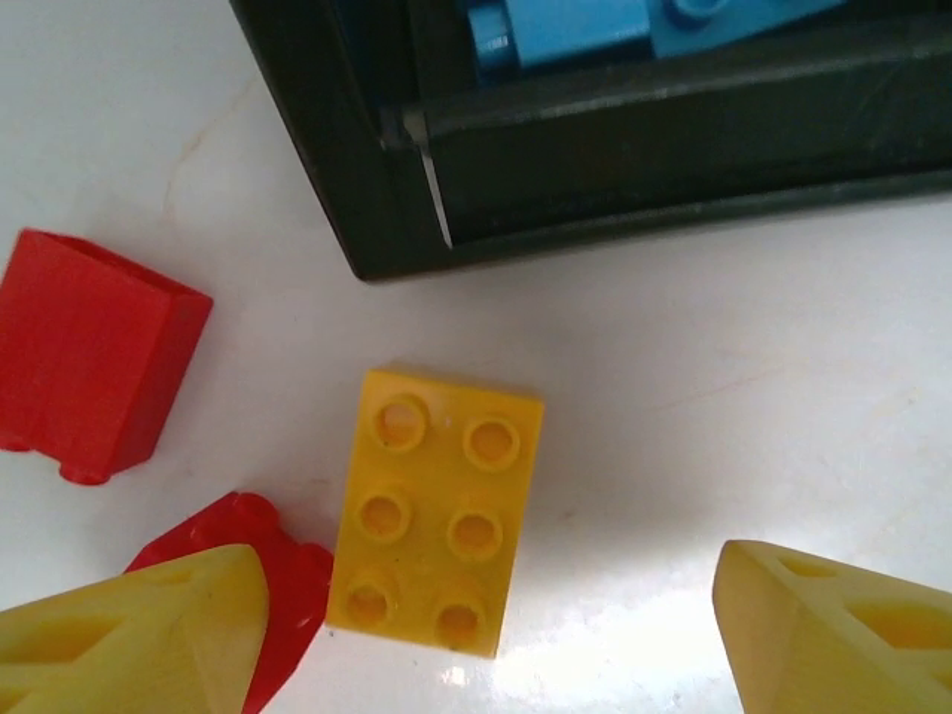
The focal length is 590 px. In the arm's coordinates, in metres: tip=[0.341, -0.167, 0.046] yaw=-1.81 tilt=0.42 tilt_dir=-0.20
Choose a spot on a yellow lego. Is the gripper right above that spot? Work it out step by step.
Yellow lego: at (439, 513)
Going straight down, the gripper lands at: (487, 558)
Gap right in the picture ≈ -0.008 m
Gap up in the picture ≈ 0.008 m
Picture right, in the arm's axes = (cos(yaw), sin(yaw)) = (cos(-1.81), sin(-1.81)) = (-0.237, -0.972)
Picture up, in the arm's axes = (-sin(yaw), cos(yaw)) = (0.972, -0.237)
Move = gap right × picture right + gap up × picture up = -0.008 × (-0.237, -0.972) + 0.008 × (0.972, -0.237) = (0.010, 0.006) m
Goal = tip + move = (0.341, -0.167) + (0.010, 0.006) = (0.351, -0.161) m
Distance to move = √(0.010² + 0.006²) = 0.012 m
Lined up (within 0.02 m)? 0.012 < 0.02, so yes
